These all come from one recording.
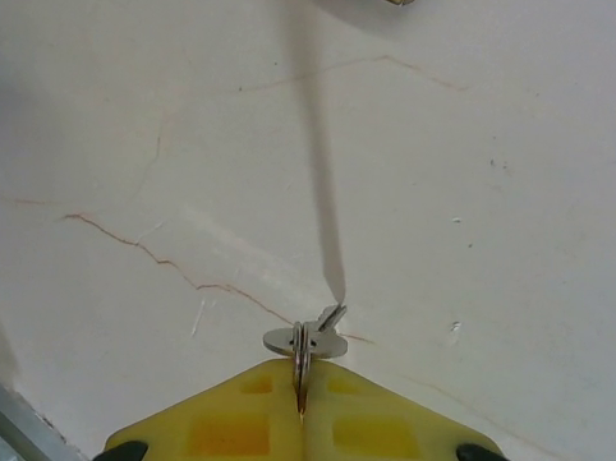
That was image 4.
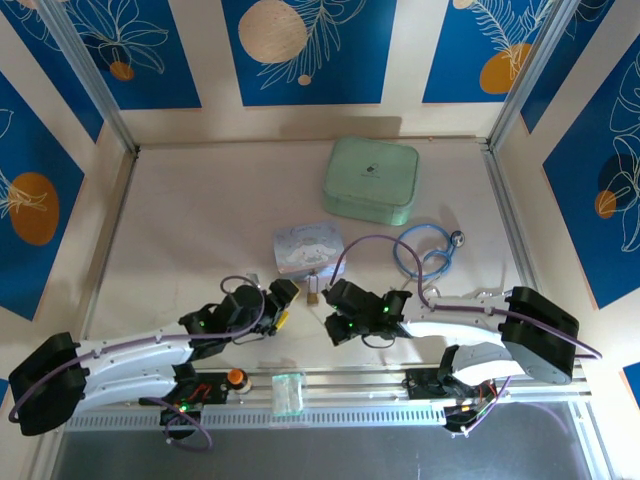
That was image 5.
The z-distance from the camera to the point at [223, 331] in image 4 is 13.3 cm.
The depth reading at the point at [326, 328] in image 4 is 12.3 cm.
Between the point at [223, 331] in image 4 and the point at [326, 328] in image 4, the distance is 2.9 cm.
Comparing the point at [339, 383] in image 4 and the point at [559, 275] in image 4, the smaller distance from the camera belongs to the point at [339, 383] in image 4.
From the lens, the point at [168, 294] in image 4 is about 13.8 cm away.
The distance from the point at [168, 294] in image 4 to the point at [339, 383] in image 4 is 7.0 cm.
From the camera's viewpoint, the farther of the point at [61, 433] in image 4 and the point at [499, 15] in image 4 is the point at [61, 433] in image 4.
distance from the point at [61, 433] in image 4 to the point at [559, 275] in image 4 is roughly 14.9 cm
